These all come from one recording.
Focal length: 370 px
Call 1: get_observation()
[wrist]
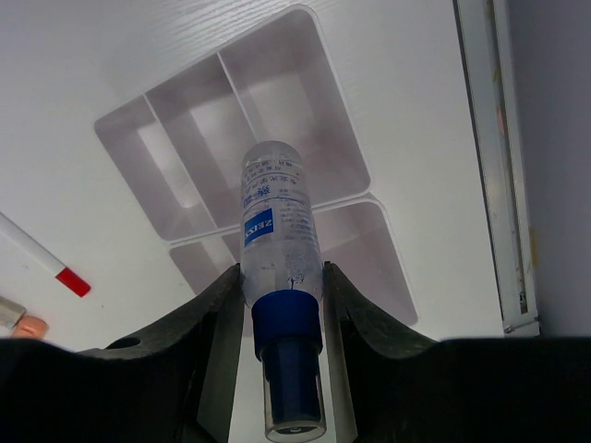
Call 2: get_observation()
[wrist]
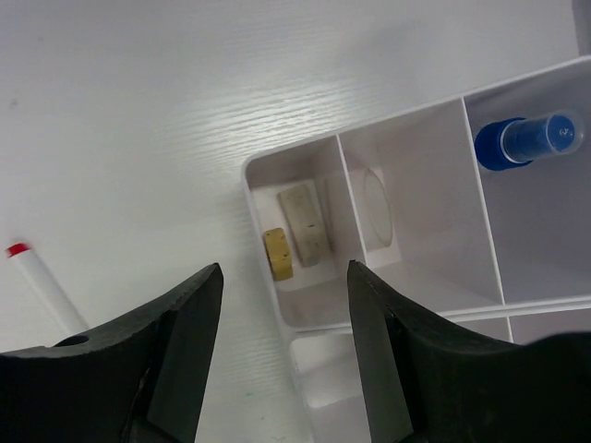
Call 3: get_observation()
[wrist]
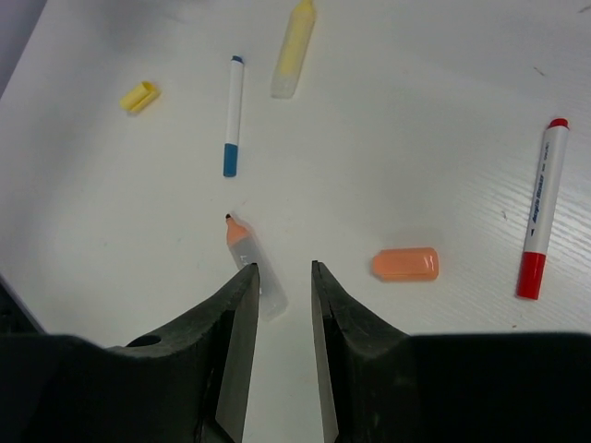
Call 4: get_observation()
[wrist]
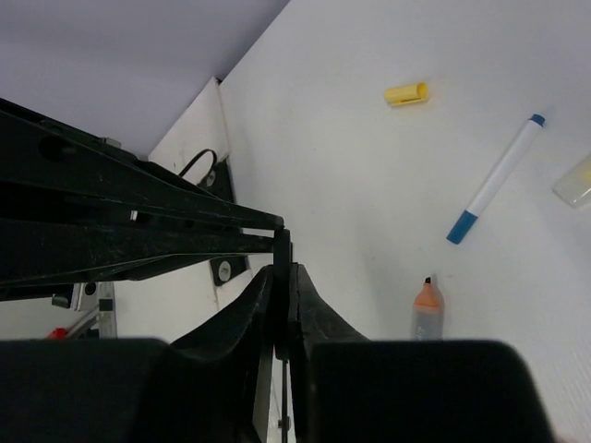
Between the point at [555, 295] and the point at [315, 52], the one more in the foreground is the point at [555, 295].
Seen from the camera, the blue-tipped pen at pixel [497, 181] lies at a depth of 304 millimeters.
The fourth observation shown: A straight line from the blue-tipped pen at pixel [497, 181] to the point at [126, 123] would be 708 millimeters long.
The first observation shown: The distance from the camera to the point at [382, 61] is 298 millimeters.
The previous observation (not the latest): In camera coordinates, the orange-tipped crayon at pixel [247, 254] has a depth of 318 millimeters.
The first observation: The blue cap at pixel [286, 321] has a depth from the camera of 114 millimeters.
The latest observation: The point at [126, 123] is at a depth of 751 millimeters.
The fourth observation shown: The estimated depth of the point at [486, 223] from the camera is 308 millimeters.
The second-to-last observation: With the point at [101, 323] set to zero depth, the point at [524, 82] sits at -136 millimeters.
